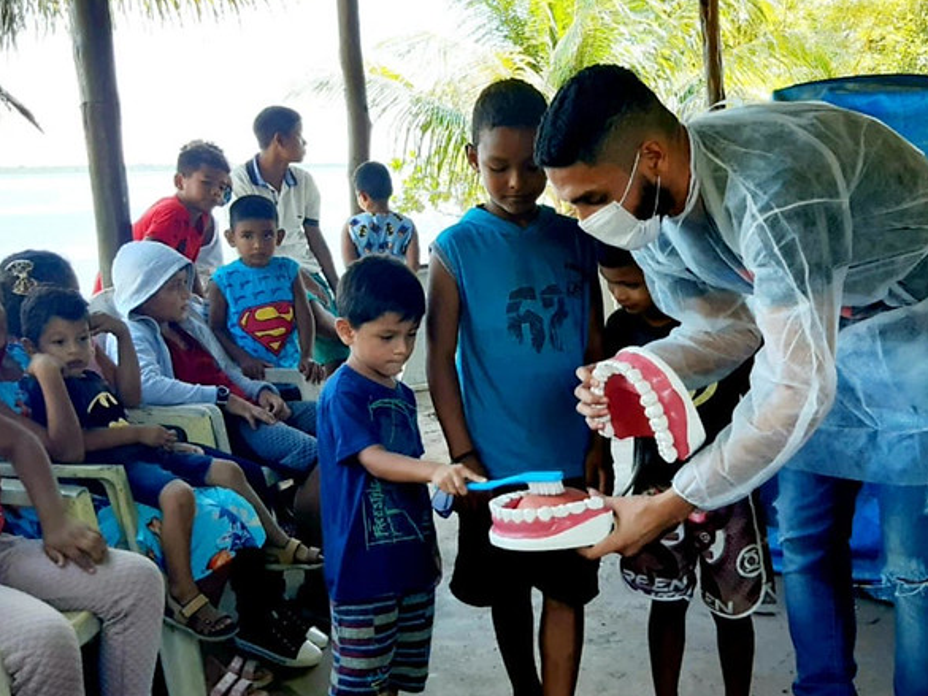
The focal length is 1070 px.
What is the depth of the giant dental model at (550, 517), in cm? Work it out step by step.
Endpoints: (490, 519), (612, 511)
Actual span ≈ 21.3 cm
Span in the image = √((612 - 490)² + (519 - 511)²) = 122 px
Depth = focal length · actual span / span in the image = 1070 · 21.3 / 122 = 186.8 cm
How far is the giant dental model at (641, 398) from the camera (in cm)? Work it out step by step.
Endpoints: (628, 347), (668, 463)
Actual span ≈ 21.3 cm
Span in the image = √((668 - 628)² + (463 - 347)²) = 123 px
Depth = focal length · actual span / span in the image = 1070 · 21.3 / 123 = 185.3 cm
